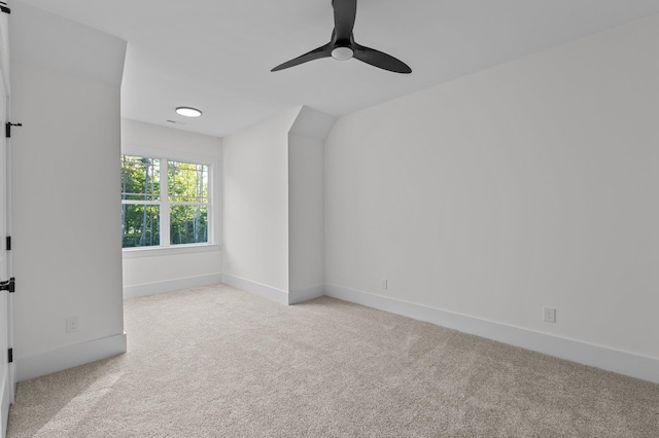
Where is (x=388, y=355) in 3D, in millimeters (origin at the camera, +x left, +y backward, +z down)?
(-490, -2602, 1129)

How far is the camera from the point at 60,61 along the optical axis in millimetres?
2293

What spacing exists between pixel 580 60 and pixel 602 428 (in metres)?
2.53

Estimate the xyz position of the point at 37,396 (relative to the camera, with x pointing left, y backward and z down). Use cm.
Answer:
(186, -200, 113)

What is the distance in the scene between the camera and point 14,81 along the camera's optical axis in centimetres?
216

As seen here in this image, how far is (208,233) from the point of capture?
5371 mm

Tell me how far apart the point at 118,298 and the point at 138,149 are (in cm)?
260

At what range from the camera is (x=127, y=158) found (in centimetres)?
447

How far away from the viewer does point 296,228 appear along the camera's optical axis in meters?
4.18

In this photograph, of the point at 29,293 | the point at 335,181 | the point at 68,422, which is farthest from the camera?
the point at 335,181

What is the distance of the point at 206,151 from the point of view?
5160mm

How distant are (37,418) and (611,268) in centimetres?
387

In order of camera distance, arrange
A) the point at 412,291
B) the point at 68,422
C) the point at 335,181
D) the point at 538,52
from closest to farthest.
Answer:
the point at 68,422 < the point at 538,52 < the point at 412,291 < the point at 335,181

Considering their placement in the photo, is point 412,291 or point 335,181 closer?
point 412,291

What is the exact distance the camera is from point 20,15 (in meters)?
2.03

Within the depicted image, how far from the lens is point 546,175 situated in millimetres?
2625

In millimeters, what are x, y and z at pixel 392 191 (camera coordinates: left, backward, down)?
(-747, -3707, -322)

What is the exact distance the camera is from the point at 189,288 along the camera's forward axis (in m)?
4.87

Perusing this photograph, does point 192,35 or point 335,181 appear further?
point 335,181

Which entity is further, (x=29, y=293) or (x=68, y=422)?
(x=29, y=293)

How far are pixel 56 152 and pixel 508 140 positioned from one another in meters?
3.67

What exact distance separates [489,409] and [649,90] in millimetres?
2405

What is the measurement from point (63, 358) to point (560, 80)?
4.42 meters
